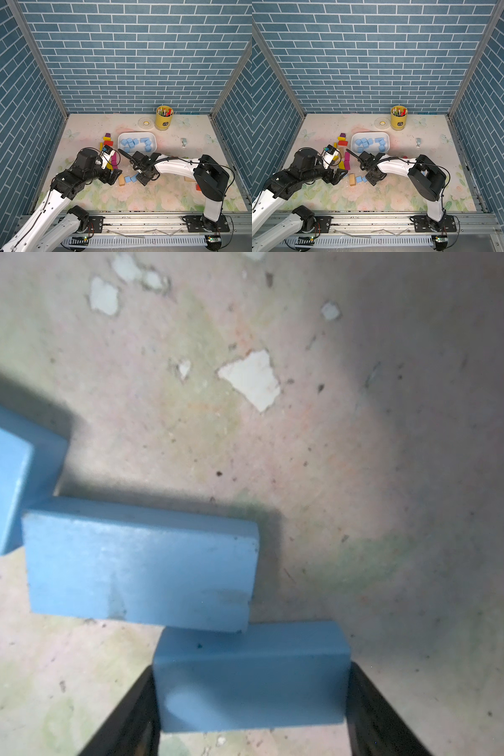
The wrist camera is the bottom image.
The estimate for the length of the blue block at [252, 666] is six centimetres.
